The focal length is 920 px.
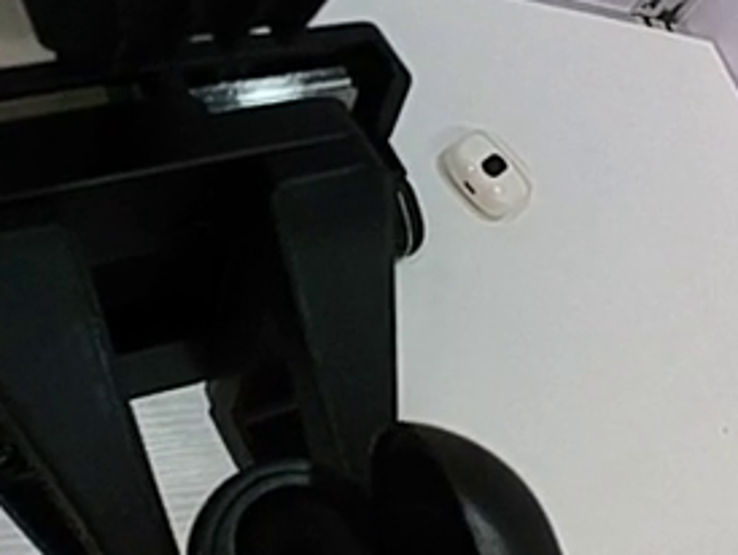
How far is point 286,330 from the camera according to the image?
0.129 meters

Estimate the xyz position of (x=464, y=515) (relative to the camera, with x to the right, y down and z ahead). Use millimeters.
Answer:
(10, 26, 96)

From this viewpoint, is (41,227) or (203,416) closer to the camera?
(41,227)

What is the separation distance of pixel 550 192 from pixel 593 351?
11.1cm

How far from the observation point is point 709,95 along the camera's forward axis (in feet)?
2.429

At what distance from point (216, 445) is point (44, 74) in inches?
11.32

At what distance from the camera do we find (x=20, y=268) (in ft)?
0.366

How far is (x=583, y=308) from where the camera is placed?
54.5 centimetres

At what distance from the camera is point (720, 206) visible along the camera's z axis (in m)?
0.666

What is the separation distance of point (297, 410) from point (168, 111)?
48 mm

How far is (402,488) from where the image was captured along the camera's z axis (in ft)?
0.342

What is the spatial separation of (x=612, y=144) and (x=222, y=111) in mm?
544

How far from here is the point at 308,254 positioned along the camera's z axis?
12.7 cm

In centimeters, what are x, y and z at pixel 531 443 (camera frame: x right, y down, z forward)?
(8.6, 8.8, 47.7)

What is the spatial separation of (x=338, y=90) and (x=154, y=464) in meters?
0.269

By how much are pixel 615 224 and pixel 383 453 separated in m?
0.519

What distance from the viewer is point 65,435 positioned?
4.19 inches

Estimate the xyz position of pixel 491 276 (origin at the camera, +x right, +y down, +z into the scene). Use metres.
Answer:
(0.070, 0.000, 0.523)

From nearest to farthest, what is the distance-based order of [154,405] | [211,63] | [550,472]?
[211,63]
[154,405]
[550,472]

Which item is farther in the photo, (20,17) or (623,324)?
(623,324)

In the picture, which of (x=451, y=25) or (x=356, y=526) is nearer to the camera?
(x=356, y=526)

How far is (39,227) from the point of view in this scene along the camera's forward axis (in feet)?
0.375

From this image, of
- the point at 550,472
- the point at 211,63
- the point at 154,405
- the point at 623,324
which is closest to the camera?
the point at 211,63
